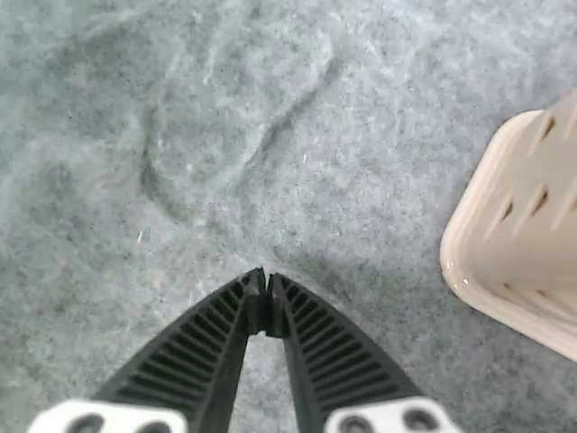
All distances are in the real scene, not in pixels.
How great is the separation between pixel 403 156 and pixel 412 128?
0.41 inches

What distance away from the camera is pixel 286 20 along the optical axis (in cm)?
14.9

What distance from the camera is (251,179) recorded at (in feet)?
0.472

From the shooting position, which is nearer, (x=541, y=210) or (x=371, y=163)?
(x=541, y=210)

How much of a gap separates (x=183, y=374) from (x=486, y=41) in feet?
0.474

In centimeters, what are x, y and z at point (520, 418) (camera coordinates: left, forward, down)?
(-7.7, 13.4, 6.7)

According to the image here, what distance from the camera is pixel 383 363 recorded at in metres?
0.088

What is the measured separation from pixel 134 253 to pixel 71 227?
0.079 feet

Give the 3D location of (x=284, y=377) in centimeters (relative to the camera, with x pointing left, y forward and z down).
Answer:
(0.0, 13.7, 5.5)

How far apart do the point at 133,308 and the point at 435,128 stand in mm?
121

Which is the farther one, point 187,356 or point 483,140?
point 483,140

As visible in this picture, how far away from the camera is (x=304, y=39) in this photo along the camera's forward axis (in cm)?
14.8

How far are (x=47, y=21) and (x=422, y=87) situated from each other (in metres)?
0.139

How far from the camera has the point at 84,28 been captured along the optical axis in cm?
15.1

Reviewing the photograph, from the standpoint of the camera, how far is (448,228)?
5.47 inches

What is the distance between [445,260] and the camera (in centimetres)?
13.7

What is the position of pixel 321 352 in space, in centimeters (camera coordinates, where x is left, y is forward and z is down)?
(-0.8, 9.4, 3.2)

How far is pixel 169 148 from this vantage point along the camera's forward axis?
145 millimetres

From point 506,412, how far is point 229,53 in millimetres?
154

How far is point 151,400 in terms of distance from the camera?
0.079 m
